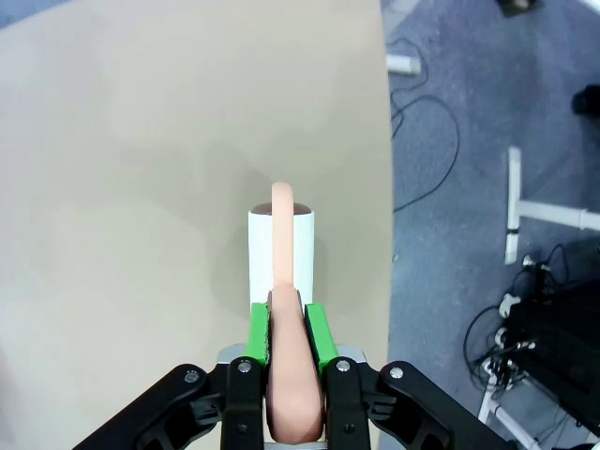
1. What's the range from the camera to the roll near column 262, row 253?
19.7 cm
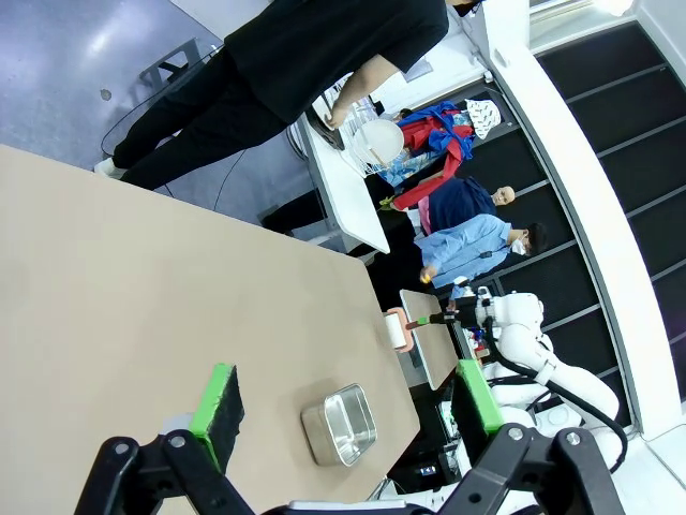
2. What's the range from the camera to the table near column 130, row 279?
42.1 cm
